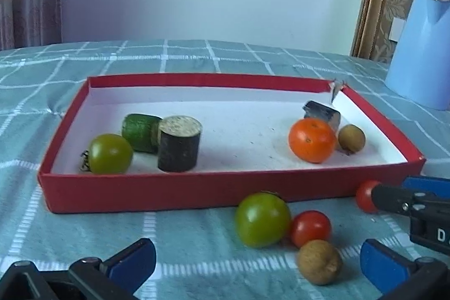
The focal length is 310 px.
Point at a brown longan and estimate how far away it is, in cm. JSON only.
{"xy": [319, 261], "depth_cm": 16.5}
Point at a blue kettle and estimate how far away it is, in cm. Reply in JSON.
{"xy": [428, 48], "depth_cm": 49.3}
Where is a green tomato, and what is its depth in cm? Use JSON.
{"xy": [110, 153], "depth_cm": 20.5}
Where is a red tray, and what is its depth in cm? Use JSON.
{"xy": [193, 190], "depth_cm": 19.8}
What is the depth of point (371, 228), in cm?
22.3
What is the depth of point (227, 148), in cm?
28.3
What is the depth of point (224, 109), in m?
0.346
